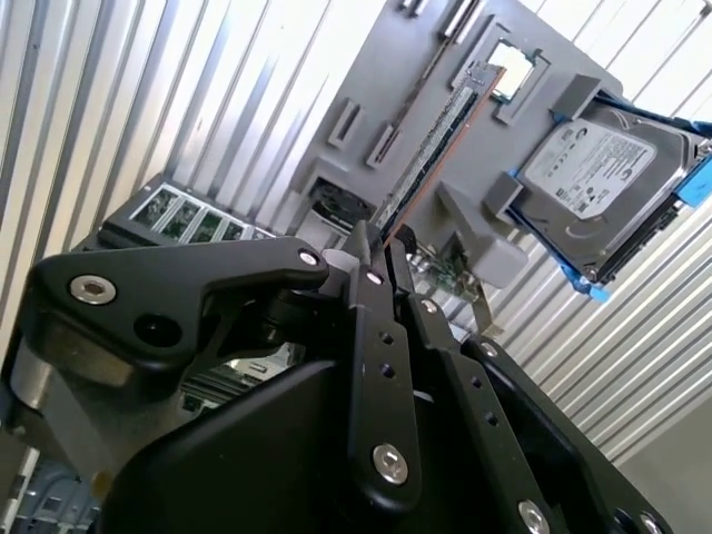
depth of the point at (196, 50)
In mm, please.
338

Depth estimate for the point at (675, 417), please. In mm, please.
582

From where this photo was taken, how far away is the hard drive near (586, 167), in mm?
311

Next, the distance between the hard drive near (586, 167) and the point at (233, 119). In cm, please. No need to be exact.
28

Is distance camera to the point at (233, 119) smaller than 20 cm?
no

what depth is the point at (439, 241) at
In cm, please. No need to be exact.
42

